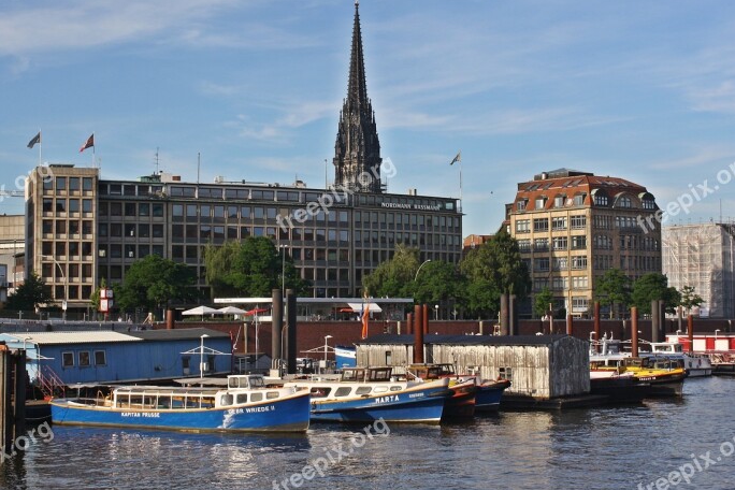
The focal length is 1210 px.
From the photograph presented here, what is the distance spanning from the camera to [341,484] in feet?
189

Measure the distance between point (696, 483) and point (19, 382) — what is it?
34.7 meters

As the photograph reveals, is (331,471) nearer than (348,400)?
Yes

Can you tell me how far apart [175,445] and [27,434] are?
437 inches

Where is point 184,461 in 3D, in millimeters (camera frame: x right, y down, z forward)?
(-9723, 11492, 64167)

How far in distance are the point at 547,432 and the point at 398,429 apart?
948 centimetres

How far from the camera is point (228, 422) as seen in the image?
73.7 m

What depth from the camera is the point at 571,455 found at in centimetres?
6655

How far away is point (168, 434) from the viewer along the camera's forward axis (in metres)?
75.0

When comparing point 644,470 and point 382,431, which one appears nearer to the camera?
point 644,470

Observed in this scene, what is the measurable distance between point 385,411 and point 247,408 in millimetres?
10653

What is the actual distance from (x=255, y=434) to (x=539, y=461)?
60.6 feet

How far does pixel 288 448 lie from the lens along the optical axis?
6839 cm

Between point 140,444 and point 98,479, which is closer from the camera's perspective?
point 98,479

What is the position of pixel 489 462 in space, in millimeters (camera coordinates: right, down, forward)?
(6395, 11413, 63517)

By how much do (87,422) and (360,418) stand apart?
58.2 ft

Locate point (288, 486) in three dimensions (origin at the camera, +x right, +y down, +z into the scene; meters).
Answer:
(-3.72, 11.36, 56.98)

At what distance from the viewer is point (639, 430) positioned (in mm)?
79099

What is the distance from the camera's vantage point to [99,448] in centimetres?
6907

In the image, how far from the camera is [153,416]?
76.1m

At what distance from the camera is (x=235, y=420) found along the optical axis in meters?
73.5
